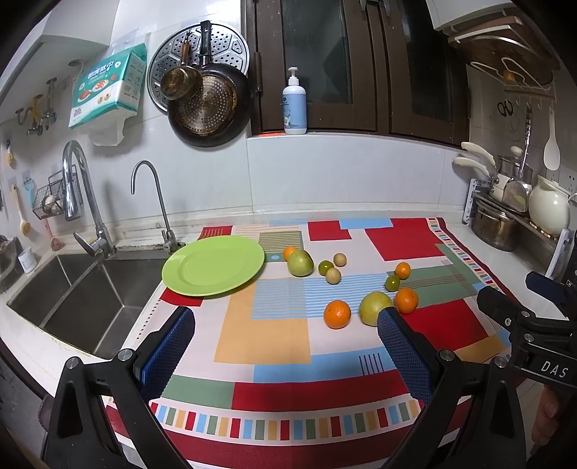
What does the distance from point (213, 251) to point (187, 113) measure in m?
0.35

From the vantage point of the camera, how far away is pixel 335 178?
22.35 inches

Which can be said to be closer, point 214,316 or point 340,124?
point 214,316

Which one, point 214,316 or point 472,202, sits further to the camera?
point 472,202

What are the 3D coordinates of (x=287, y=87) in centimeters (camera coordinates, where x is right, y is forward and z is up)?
(0.3, 50.0, 43.7)

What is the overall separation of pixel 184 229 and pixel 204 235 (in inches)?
3.75

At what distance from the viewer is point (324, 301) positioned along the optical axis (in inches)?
13.91

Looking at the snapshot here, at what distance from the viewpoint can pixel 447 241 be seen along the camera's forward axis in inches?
19.54

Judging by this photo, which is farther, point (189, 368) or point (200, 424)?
point (189, 368)

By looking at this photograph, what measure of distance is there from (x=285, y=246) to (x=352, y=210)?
224 mm

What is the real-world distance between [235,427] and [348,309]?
21.4 centimetres

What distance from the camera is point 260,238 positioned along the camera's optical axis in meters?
0.56

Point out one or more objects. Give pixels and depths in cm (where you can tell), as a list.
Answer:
- steel sink (83, 296)
- soap bottle (295, 103): 47.2 cm
- green plate (213, 265): 45.3 cm

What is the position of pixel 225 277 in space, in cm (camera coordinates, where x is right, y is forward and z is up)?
(-11.7, 41.5, -6.3)

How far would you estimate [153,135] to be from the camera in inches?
19.13

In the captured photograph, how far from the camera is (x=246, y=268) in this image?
0.43 metres

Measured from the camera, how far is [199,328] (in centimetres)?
30.7

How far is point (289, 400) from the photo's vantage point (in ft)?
0.68
